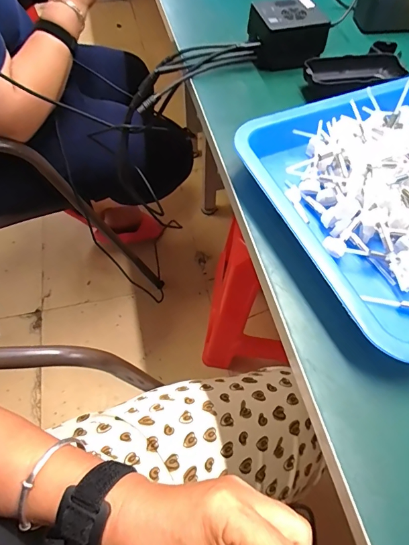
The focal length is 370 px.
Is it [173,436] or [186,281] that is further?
[186,281]

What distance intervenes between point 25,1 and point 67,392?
0.921 m

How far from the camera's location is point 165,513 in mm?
219

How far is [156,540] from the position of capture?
213mm

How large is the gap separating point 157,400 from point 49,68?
55.5cm

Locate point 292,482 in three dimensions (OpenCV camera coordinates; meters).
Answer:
(0.110, 0.263, 0.461)

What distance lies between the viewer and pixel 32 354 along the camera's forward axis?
397 millimetres

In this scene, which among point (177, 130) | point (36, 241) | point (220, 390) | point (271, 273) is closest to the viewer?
point (271, 273)

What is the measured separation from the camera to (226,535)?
0.205 meters

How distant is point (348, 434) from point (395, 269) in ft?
0.442

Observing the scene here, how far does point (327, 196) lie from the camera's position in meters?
0.336

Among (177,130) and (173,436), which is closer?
(173,436)

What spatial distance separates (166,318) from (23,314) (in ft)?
1.460

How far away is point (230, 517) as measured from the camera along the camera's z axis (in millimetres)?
207

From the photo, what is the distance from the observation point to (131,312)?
1.133 meters

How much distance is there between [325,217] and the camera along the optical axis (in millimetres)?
323

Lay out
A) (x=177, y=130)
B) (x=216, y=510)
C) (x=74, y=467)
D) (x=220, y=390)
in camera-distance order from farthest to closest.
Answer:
1. (x=177, y=130)
2. (x=220, y=390)
3. (x=74, y=467)
4. (x=216, y=510)

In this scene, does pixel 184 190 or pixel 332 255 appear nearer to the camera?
pixel 332 255

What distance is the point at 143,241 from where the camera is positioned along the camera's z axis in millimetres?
1182

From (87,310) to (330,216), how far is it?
95.6 centimetres

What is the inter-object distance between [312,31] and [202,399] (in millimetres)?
463

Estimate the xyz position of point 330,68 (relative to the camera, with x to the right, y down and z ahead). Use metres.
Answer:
(0.146, -0.237, 0.445)

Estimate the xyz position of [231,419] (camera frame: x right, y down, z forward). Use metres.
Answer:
(0.033, 0.183, 0.458)
